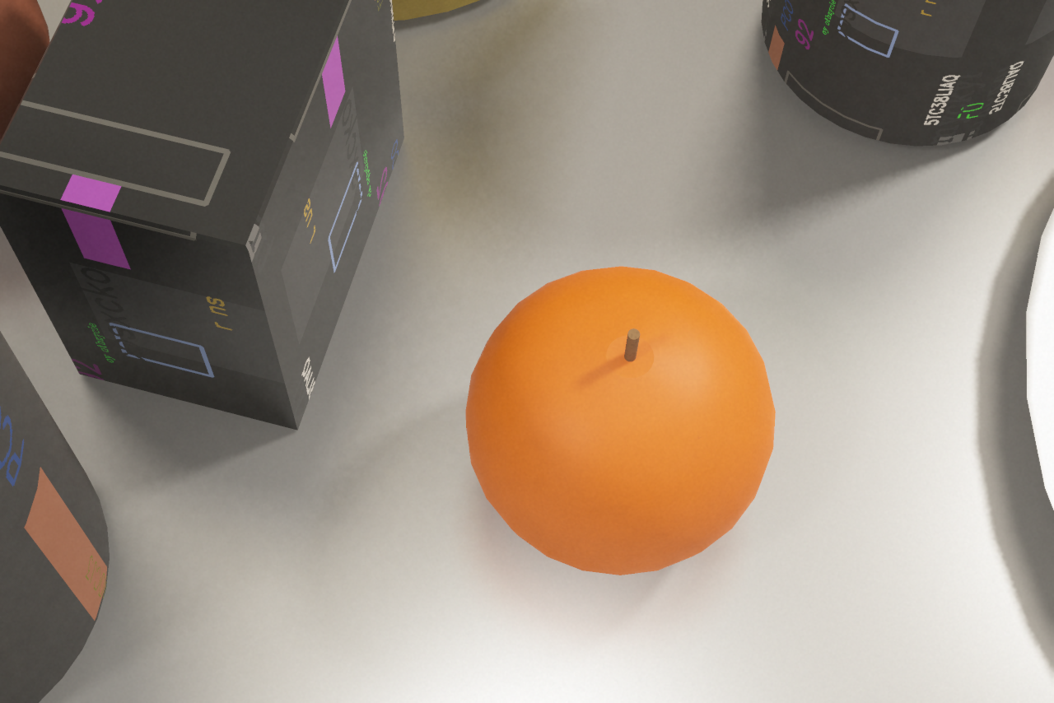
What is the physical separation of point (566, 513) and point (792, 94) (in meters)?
0.163

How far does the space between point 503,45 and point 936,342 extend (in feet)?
0.472

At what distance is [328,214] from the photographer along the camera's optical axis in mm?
369

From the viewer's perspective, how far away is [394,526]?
38.2 centimetres

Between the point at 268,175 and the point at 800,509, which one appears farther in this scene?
the point at 800,509

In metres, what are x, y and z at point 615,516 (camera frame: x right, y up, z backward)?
(0.018, -0.034, -0.332)

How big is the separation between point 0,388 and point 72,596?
72mm

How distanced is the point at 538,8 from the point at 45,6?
0.139 m

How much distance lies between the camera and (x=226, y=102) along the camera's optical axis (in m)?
0.329

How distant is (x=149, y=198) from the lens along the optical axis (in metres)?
0.318

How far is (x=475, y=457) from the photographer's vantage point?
1.148 feet

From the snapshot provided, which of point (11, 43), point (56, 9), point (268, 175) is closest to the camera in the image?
point (268, 175)

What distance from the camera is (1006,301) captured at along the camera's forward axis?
41.2cm

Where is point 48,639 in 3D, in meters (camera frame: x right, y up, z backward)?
(-0.102, -0.061, -0.340)

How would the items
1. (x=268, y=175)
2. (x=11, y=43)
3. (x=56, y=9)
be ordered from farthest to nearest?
1. (x=56, y=9)
2. (x=11, y=43)
3. (x=268, y=175)

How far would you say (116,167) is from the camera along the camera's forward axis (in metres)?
0.321

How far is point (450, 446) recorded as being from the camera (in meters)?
0.391

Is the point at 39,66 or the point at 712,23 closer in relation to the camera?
the point at 39,66

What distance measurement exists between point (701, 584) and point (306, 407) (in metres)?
0.106

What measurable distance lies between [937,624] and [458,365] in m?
0.131

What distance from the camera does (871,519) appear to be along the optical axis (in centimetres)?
38.5

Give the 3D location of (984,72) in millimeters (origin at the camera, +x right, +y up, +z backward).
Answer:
(114, 70, -399)
